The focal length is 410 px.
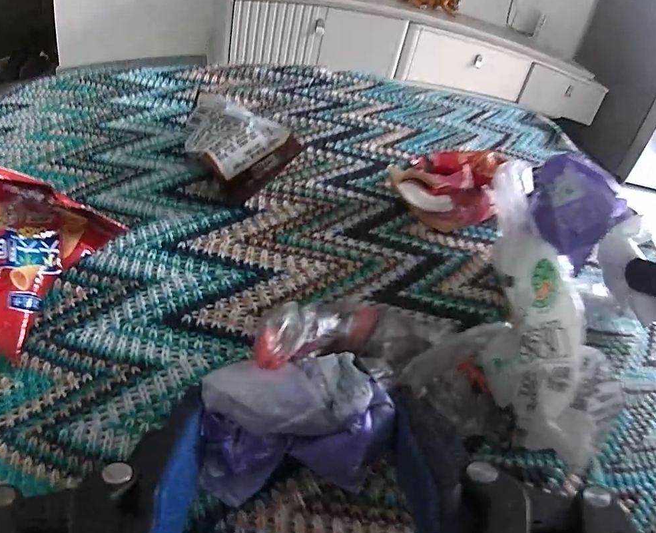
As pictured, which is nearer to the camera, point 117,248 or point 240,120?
point 117,248

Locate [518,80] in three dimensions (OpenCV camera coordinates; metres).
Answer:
(0.803, -0.780, 1.454)

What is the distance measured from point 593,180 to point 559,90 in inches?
72.01

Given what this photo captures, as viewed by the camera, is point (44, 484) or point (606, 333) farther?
point (606, 333)

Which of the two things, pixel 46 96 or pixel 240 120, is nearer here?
pixel 240 120

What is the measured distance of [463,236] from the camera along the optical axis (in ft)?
0.758

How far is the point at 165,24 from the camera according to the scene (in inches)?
47.54

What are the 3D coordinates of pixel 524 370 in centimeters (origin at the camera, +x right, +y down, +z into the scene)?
(7.2, 3.7, 13.3)

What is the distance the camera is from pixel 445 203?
0.213 metres

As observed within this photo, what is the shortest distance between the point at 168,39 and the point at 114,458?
60.57 inches

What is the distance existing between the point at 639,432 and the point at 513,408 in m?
0.102

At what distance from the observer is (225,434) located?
0.341 ft

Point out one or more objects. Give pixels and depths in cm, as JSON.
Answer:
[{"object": "zigzag teal rug", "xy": [146, 252], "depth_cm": 17.5}]

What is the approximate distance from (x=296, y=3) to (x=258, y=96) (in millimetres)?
1009

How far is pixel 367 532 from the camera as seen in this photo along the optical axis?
0.376 feet

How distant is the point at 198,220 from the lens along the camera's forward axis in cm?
19.7

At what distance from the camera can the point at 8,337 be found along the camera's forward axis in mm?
119

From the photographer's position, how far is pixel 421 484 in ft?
0.257
